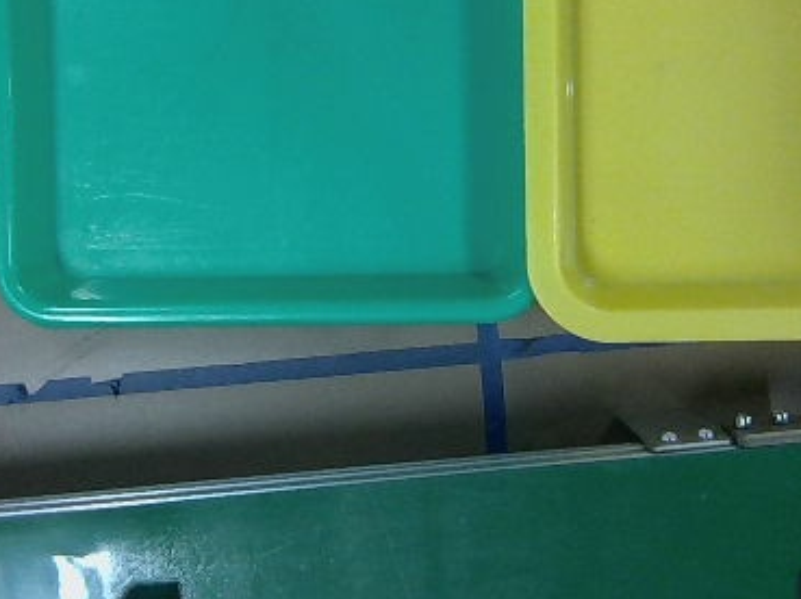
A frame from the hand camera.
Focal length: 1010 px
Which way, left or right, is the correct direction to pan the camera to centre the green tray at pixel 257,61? left
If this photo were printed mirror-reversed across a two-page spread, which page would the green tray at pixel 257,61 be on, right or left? right
